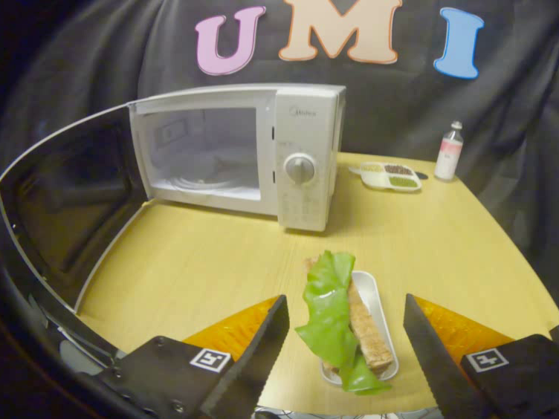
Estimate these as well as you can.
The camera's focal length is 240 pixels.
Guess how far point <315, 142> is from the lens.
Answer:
32.0 cm
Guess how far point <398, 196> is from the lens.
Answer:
51.7 cm
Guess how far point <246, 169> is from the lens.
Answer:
53.8 cm
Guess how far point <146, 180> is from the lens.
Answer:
48.6 cm
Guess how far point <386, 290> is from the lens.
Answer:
29.9 cm
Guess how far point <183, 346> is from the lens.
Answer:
8.4 cm
